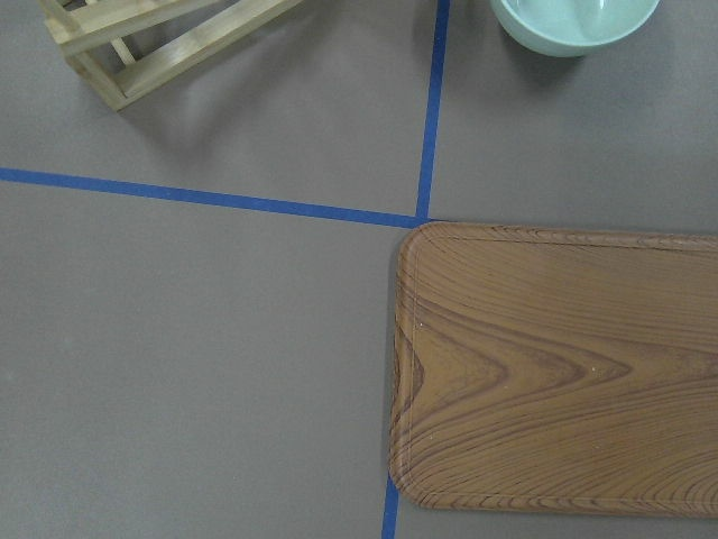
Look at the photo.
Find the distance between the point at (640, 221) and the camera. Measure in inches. 17 inches
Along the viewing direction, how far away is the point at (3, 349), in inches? 16 inches
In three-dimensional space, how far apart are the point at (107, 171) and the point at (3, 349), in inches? 6 inches
